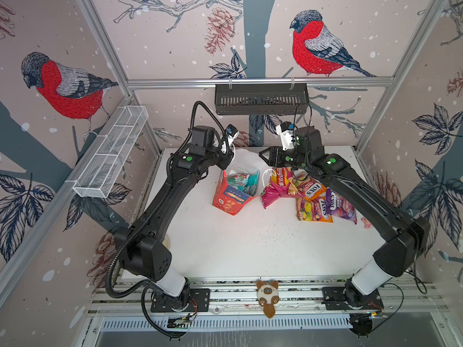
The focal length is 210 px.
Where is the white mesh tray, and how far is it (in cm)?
(99, 175), 72.6 cm
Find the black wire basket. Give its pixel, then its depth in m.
(229, 101), 0.951 m
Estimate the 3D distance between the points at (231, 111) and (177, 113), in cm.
33.0
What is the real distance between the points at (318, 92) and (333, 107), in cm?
13.6
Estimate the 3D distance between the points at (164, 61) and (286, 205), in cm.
83.9
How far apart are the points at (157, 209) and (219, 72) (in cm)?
70.7
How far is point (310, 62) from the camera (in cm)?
91.2
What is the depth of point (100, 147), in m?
0.750
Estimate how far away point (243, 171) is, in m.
1.033
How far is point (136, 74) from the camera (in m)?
0.944
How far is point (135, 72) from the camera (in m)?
0.933
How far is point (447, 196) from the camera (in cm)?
69.9
